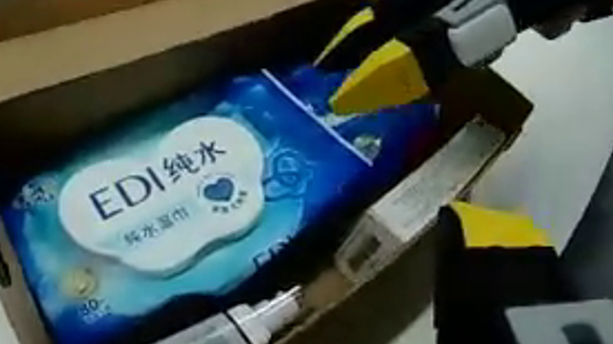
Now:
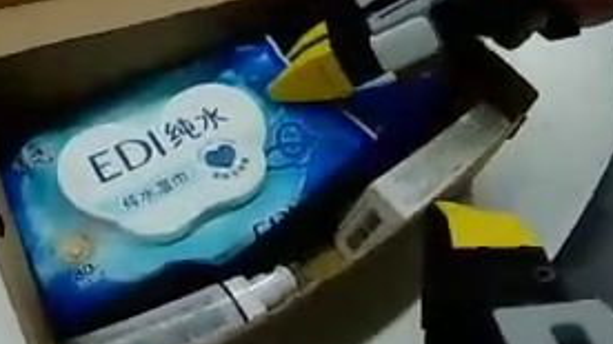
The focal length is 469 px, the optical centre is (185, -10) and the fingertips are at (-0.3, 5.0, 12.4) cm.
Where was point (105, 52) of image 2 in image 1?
[100, 91]
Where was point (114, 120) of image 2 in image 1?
[112, 158]
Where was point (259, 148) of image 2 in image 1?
[257, 180]
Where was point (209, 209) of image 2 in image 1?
[210, 243]
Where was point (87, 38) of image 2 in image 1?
[84, 79]
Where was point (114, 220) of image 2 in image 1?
[116, 256]
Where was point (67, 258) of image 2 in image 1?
[72, 293]
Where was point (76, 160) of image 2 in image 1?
[77, 198]
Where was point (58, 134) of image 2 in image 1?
[58, 173]
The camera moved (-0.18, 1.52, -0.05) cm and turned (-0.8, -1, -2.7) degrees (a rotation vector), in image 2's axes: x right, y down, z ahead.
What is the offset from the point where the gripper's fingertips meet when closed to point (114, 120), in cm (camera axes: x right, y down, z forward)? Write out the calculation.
Match in image 1: (112, 158)
Lens distortion: too large to triangulate
Depth ≈ 23.7 cm
Right of the camera ≈ -3.7 cm
Down from the camera ≈ 6.8 cm
Offset = (right, down, depth) − fingertips = (-3.7, 6.8, 23.7) − (-0.3, 5.0, 12.4) = (-3.4, 1.8, 11.3) cm
Between the fingers? no
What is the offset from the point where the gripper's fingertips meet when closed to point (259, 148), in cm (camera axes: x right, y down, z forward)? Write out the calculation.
Match in image 1: (257, 180)
Lens distortion: too large to triangulate
Depth ≈ 22.4 cm
Right of the camera ≈ 3.7 cm
Down from the camera ≈ 7.9 cm
Offset = (right, down, depth) − fingertips = (3.7, 7.9, 22.4) − (-0.3, 5.0, 12.4) = (4.0, 2.9, 10.0) cm
Between the fingers? no
